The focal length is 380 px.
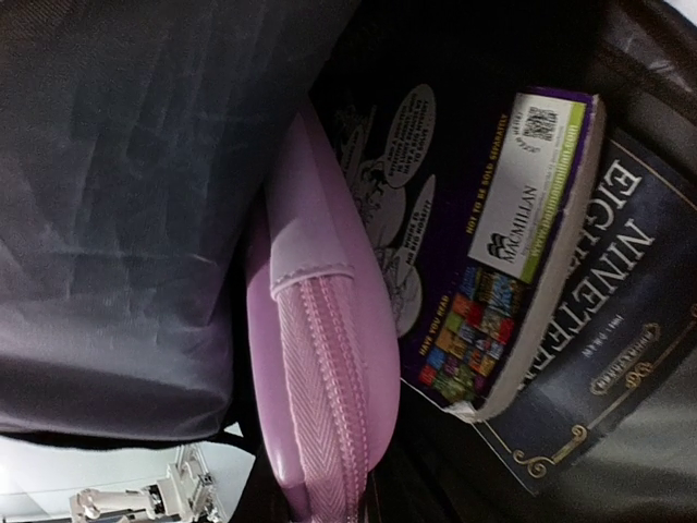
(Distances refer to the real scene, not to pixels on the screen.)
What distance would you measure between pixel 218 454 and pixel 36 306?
676mm

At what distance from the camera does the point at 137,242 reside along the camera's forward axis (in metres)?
0.09

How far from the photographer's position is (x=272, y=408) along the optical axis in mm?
70

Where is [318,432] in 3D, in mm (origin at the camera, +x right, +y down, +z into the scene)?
(-4, 32, 67)

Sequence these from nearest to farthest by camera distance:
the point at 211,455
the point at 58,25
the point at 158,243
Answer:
the point at 58,25
the point at 158,243
the point at 211,455

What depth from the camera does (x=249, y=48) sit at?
64 millimetres

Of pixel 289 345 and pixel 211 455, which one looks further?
pixel 211 455

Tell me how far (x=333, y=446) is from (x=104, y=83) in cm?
8.4

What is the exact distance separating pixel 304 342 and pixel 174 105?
0.181 ft

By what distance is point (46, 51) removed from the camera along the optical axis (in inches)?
1.93

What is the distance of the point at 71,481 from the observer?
2.932 feet

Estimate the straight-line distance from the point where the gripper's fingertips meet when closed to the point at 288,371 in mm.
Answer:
39

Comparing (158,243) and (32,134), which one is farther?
(158,243)

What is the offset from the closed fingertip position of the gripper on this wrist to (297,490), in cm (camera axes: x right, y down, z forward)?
(-1.1, -0.7, -3.0)

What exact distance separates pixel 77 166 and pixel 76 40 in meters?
0.03

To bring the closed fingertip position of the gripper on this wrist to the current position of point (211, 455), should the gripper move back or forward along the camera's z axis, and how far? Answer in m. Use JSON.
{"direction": "forward", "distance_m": 0.572}

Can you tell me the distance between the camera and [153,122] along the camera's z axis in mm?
67

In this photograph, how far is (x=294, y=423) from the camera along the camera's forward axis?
6.8 cm

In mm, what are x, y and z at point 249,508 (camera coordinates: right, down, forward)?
(-17, 47, 60)

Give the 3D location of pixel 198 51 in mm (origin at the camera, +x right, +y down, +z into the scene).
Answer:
(-28, -41, 62)

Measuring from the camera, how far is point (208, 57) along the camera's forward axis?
0.06 m

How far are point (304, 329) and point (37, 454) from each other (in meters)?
1.45

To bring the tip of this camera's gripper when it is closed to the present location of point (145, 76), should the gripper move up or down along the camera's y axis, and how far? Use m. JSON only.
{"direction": "up", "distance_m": 0.087}

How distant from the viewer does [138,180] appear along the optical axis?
74 mm

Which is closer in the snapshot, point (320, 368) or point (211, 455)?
point (320, 368)

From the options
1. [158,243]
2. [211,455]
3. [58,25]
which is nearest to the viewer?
[58,25]

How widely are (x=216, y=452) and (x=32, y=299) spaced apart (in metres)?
0.69
